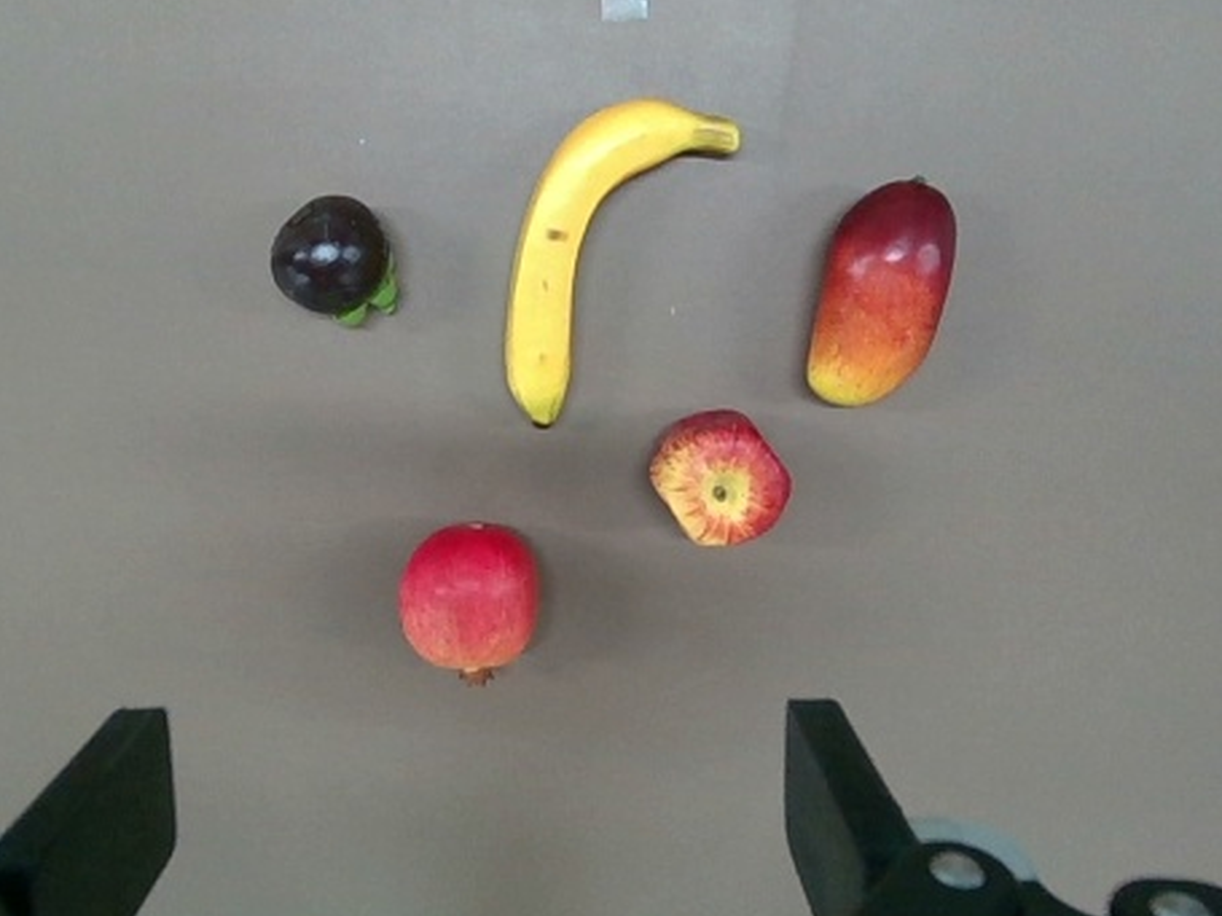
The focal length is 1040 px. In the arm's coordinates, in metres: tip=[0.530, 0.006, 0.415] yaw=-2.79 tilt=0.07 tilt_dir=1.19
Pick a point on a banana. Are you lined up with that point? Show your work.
Banana: at (557, 256)
Spot straight below the gripper: (568, 345)
Error right in the picture ≈ -0.004 m
Error up in the picture ≈ 0.047 m
Picture right, in the arm's axes = (cos(yaw), sin(yaw)) = (cos(-2.79), sin(-2.79)) = (-0.939, -0.344)
Picture up, in the arm's axes = (-sin(yaw), cos(yaw)) = (0.344, -0.939)
Move = error right · picture right + error up · picture up = -0.004 · (-0.939, -0.344) + 0.047 · (0.344, -0.939) = (0.020, -0.043) m
Target = tip + move = (0.530, 0.006) + (0.020, -0.043) = (0.550, -0.037) m
Length of the move = √(0.020² + (-0.043)²) = 0.047 m
Lined up (within 0.02 m)? 0.047 ≥ 0.02, so no
